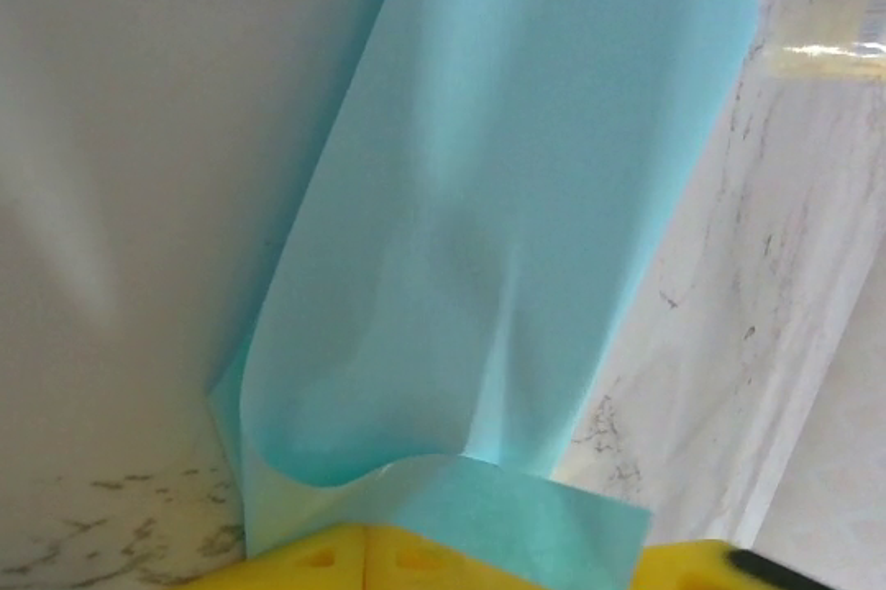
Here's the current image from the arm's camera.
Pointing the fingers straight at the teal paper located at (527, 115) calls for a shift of two centimetres right and six centimetres up.
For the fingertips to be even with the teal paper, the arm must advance three centimetres.
